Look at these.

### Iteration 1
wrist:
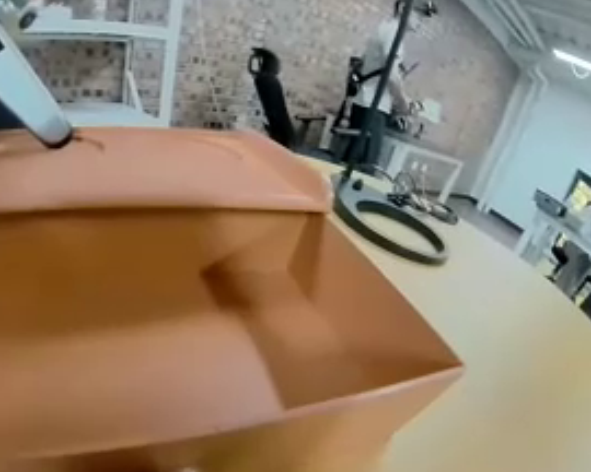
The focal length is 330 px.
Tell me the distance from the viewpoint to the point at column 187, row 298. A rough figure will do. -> 20 cm
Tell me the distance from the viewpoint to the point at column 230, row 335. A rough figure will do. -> 19 cm
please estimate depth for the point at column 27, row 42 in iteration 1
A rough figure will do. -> 136 cm
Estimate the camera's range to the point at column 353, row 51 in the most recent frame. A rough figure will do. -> 278 cm

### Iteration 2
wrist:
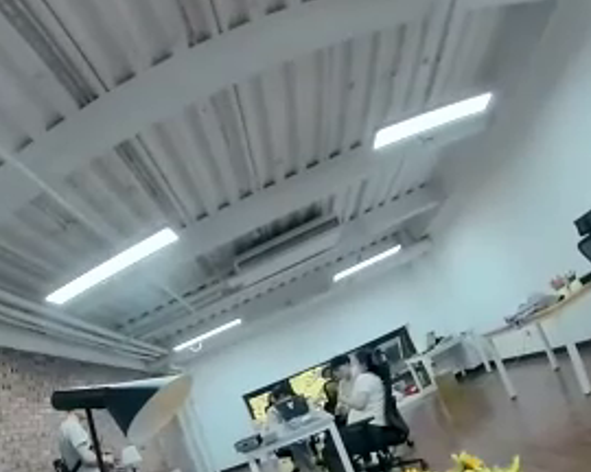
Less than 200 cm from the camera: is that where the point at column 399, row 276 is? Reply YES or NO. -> NO
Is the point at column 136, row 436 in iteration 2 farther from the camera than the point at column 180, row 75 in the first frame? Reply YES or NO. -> NO
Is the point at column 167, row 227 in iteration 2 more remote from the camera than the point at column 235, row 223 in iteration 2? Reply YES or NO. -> NO
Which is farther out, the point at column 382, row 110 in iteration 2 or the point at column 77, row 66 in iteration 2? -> the point at column 382, row 110 in iteration 2
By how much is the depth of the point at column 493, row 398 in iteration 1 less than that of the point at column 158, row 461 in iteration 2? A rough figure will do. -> 340 cm
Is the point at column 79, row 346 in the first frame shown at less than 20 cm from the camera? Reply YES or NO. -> YES
